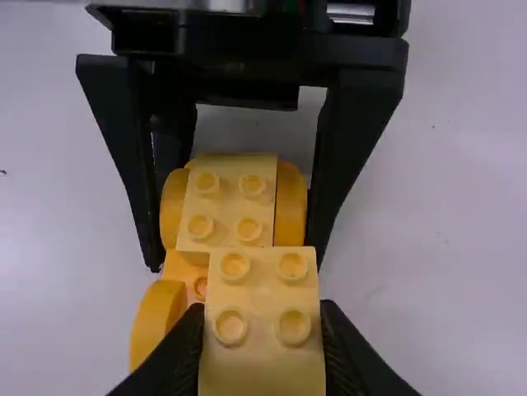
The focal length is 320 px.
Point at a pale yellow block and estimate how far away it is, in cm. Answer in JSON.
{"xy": [231, 189], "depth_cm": 11.2}
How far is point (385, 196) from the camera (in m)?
0.155
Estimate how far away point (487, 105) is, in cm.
17.7
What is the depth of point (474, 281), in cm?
13.7
